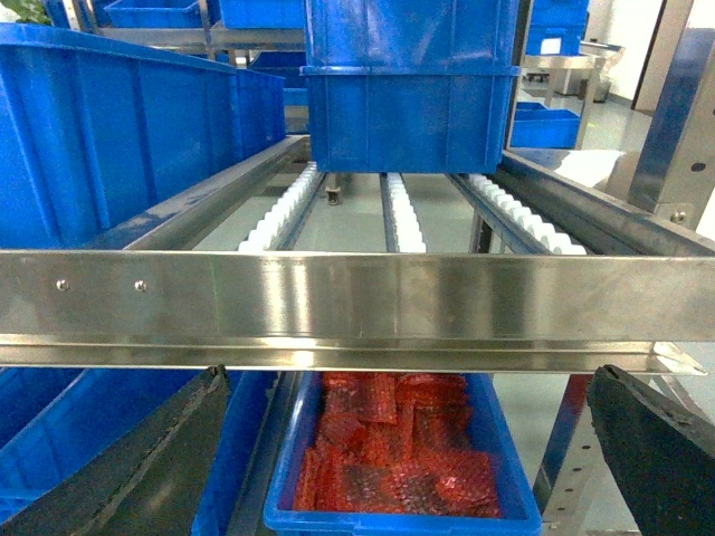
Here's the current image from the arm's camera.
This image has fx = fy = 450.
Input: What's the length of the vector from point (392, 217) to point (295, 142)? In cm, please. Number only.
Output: 57
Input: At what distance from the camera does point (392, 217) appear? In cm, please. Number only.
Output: 56
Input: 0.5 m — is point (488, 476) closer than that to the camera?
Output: no
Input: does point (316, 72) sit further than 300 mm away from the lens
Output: yes
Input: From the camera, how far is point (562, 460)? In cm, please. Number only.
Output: 63
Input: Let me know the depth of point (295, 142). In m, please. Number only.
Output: 1.04
